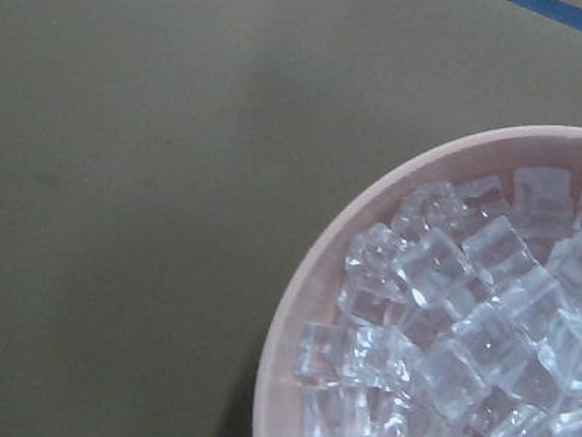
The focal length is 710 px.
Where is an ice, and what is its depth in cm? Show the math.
Position in the image: (333, 410)
Opposite edges: (303, 415), (368, 415)
Size in pixels = 368 - 303 = 65 px
Actual size: about 2.7 cm
Depth = focal length * actual size / size in pixels = 710 * 2.7 / 65 = 29.5 cm
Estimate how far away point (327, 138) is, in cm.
34.6
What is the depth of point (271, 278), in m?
0.341
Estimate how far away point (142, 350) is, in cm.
33.7
